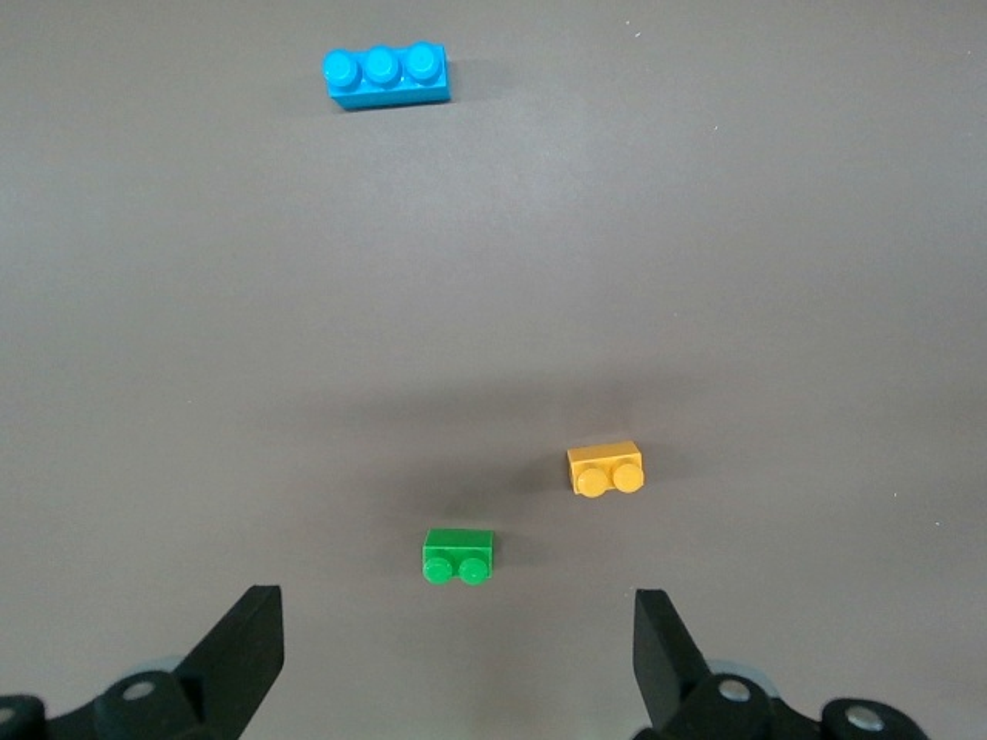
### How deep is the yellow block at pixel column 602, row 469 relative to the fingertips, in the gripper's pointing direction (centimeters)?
Close to 35.7 cm.

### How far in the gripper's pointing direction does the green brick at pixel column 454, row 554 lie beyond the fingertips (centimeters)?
I'd say 37.0 cm.

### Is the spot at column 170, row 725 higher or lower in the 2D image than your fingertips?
In the 2D image, the spot at column 170, row 725 appears lower than the fingertips.

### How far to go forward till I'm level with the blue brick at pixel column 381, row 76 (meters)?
Around 0.314 m to go.

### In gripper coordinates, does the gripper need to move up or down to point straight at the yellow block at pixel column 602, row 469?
Shift down.

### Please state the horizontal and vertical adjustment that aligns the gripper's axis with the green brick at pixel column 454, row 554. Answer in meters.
Move 0.031 m to the left and 0.133 m down.

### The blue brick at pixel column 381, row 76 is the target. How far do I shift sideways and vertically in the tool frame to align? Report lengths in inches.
To center the blue brick at pixel column 381, row 76 on the tool axis, the gripper moves 3.1 in to the left and 10.4 in up.

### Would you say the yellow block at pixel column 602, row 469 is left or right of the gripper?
Right, judging by the image.

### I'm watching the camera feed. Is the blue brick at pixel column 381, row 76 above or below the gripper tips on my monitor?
The blue brick at pixel column 381, row 76 appears above the gripper tips in the photo.

